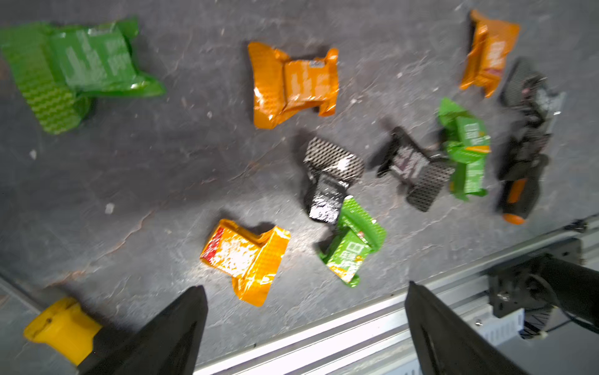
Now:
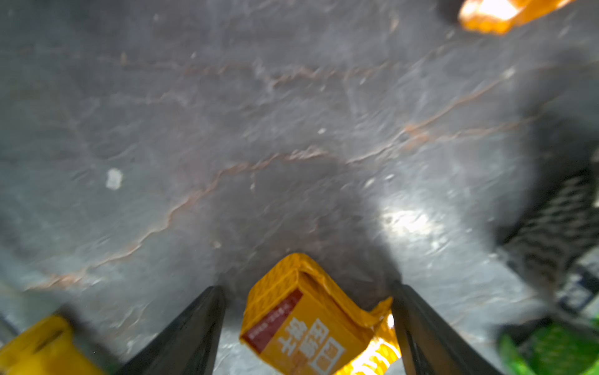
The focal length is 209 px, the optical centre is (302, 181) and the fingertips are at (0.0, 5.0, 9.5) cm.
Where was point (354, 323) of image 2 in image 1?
[254, 241]
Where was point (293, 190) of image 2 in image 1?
[204, 197]
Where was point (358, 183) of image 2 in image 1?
[235, 189]
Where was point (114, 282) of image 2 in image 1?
[108, 267]
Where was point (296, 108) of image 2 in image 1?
[201, 162]
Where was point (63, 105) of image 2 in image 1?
[81, 176]
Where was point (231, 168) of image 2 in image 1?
[173, 192]
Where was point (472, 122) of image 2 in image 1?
[276, 157]
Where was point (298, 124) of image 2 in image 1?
[202, 169]
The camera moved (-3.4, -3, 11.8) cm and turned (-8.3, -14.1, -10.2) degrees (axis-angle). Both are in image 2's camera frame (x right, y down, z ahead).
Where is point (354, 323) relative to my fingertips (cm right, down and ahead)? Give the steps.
In image 1: (254, 241)
Lens distortion: small
With the camera's turn undone = (254, 241) rotated by (8.3, 14.1, 10.2) degrees = (300, 204)
Shift in y = 204 - 323 = -119 px
Pixels from centre = 204 - 181 = 23 px
Depth = (focal length × move down - pixels from centre × move ahead) / shift = (209 × (-3) - 23 × 11.8) / (-119) = (-627 - 271.4) / (-119) = -898.4 / (-119) = 7.5 cm
Right of the camera ≈ 1.9 cm
Down from the camera ≈ 4.8 cm
Offset = (right, down, depth) - fingertips = (1.9, 4.8, 7.5) - (0.0, 5.0, 9.5) = (1.9, -0.2, -2.0) cm
If I closed now, would that point be between the fingertips? maybe
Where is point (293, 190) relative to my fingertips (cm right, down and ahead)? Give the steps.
In image 1: (204, 197)
Lens distortion: small
With the camera's turn undone = (204, 197) rotated by (8.3, 14.1, 10.2) degrees = (262, 155)
Shift in y = 155 - 190 = -35 px
Pixels from centre = 155 - 181 = -26 px
Depth = (focal length × move down - pixels from centre × move ahead) / shift = (209 × (-3) - (-26) × 11.8) / (-35) = (-627 - (-306.8)) / (-35) = -320.2 / (-35) = 9.1 cm
Right of the camera = (x - centre x) × depth / focal length = (293 - 302) × 9.1 / 209 = -0.4 cm
Down from the camera = (y - centre y) × depth / focal length = (190 - 181) × 9.1 / 209 = 0.4 cm
Offset = (right, down, depth) - fingertips = (-0.4, 0.4, 9.1) - (0.0, 5.0, 9.5) = (-0.4, -4.6, -0.4) cm
If I closed now, would that point be between the fingertips? no
